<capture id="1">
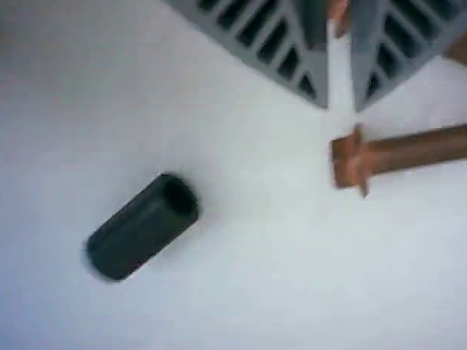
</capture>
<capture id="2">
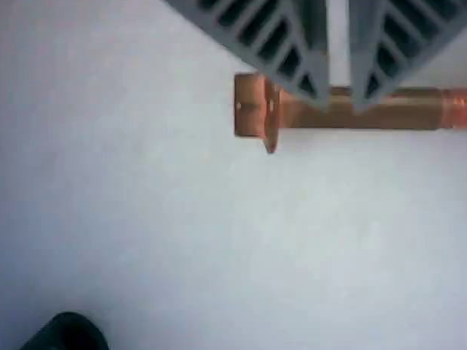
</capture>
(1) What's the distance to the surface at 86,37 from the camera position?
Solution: 227 millimetres
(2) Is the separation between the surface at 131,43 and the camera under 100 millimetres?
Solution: no
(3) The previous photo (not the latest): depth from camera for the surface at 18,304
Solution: 184 millimetres
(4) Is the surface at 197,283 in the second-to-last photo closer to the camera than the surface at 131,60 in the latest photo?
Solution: yes
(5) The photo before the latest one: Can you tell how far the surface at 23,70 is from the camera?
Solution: 231 millimetres
